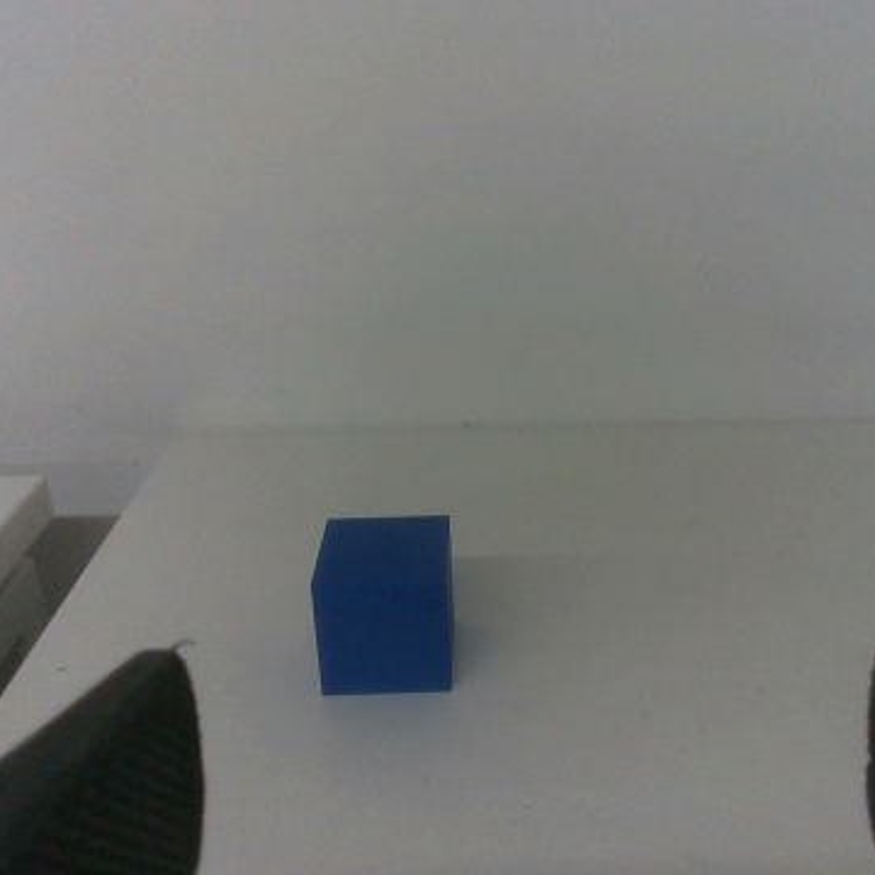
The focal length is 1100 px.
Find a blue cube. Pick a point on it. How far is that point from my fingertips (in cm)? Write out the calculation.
Where the fingertips would meet: pixel (534, 724), depth ~ 11.9 cm
Blue cube: pixel (387, 603), depth ~ 40.7 cm
Ahead = object depth - fingertip depth = 40.7 - 11.9 = 28.8 cm
Right of the fingertips ~ -4.5 cm
Down from the fingertips ~ 3.0 cm
Distance = sqrt(ahead**2 + right**2 + down**2) = sqrt(28.8**2 + (-4.5)**2 + 3.0**2) = 29.3 cm
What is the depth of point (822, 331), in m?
0.62
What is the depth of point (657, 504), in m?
0.56
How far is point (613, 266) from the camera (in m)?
0.61
